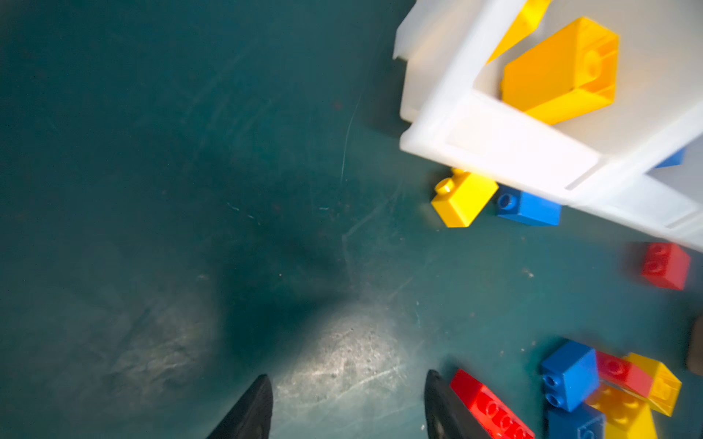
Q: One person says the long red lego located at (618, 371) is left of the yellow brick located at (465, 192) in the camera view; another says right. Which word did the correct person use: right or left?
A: right
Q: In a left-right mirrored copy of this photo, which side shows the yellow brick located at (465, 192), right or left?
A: left
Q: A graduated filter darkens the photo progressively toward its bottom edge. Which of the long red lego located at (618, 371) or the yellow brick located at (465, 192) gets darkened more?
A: the long red lego
